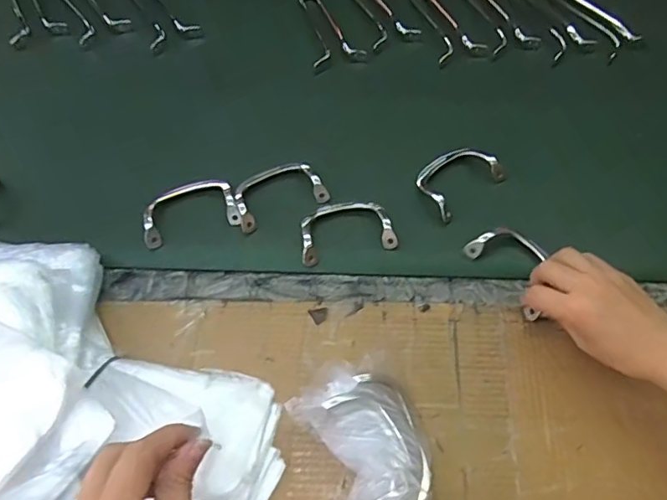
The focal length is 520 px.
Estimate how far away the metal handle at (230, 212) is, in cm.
55.6
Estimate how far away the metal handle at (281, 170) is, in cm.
57.3
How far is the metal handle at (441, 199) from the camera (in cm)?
59.8
